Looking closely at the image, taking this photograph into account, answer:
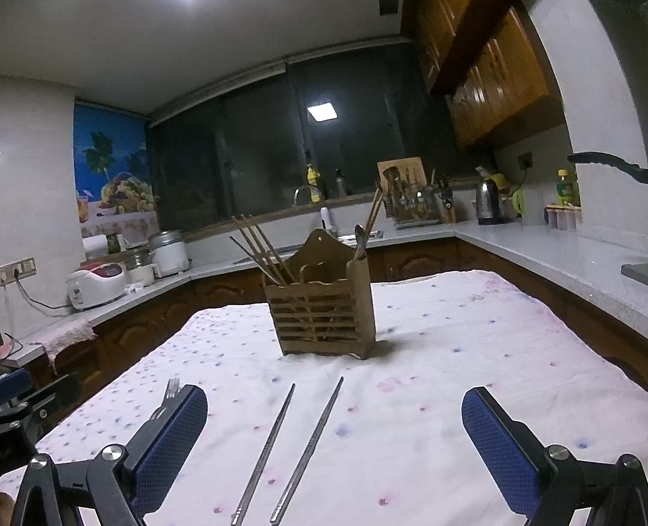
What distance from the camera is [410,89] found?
6.283 feet

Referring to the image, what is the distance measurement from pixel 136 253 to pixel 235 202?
905 millimetres

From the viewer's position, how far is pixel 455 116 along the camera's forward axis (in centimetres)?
172.5

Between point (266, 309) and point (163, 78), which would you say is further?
point (163, 78)

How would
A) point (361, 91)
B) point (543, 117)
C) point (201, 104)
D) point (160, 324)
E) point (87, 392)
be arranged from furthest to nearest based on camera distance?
point (201, 104), point (361, 91), point (160, 324), point (543, 117), point (87, 392)

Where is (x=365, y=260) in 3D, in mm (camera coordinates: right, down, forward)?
(59, -4, 442)

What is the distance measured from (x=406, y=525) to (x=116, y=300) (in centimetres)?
162.2

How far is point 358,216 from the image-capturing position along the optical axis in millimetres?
1973

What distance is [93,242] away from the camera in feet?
5.058

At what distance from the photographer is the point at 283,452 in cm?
24.8

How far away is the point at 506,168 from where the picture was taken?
1693 millimetres

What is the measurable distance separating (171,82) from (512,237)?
247.5 cm

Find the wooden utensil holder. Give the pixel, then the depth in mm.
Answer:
(323, 313), 433 mm

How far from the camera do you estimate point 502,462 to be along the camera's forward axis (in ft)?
0.212

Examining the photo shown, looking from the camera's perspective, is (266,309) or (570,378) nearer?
(570,378)

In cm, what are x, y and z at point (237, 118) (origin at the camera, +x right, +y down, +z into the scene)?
(-69.2, -117.5, 220.0)

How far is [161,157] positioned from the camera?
7.674 feet

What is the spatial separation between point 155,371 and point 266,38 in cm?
213.8
